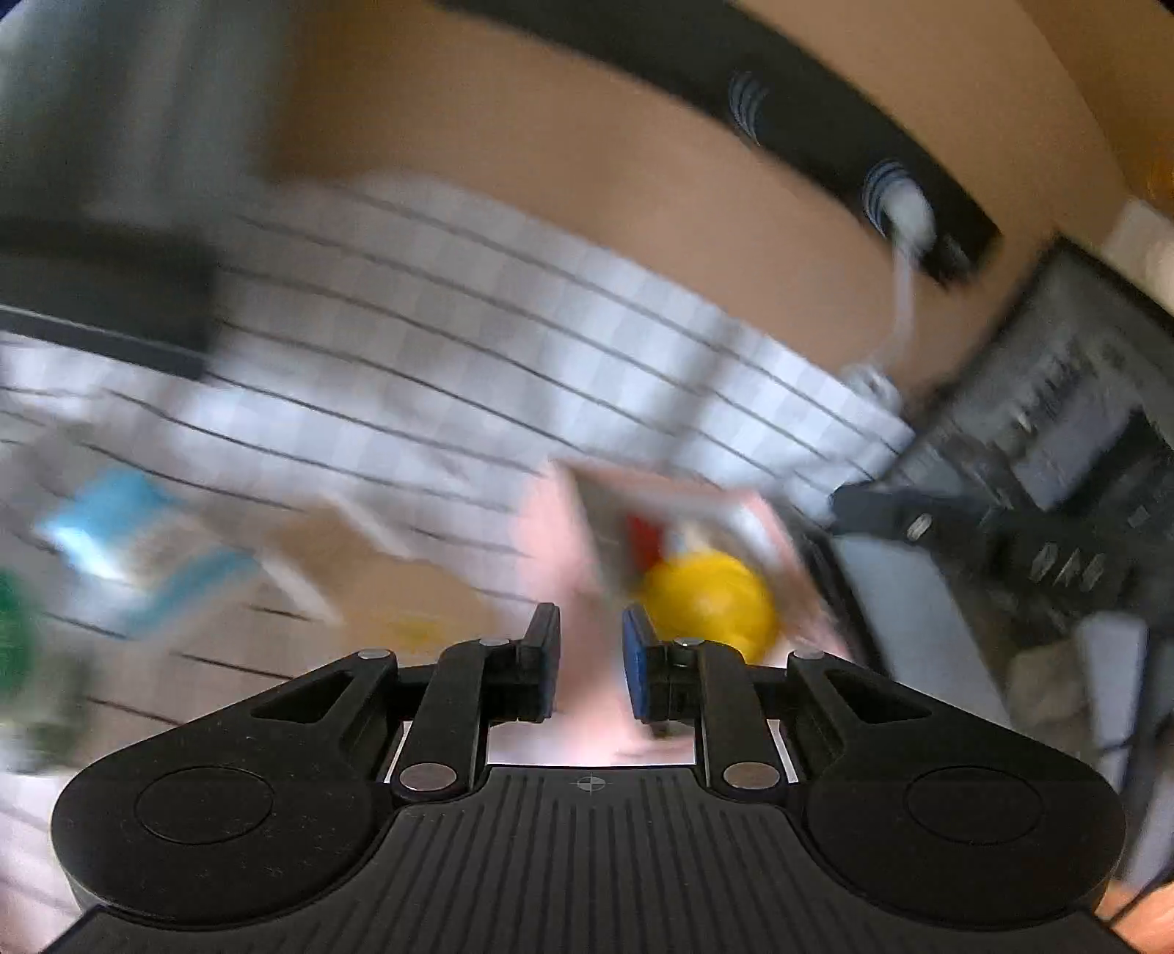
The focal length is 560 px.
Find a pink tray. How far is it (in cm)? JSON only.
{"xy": [764, 529], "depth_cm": 43.7}
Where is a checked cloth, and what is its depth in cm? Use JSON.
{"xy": [456, 323], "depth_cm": 35.6}
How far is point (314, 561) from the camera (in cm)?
27.3
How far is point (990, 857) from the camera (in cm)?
3.8
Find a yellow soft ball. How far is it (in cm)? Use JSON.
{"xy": [709, 606], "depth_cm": 30.4}
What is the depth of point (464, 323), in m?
0.359
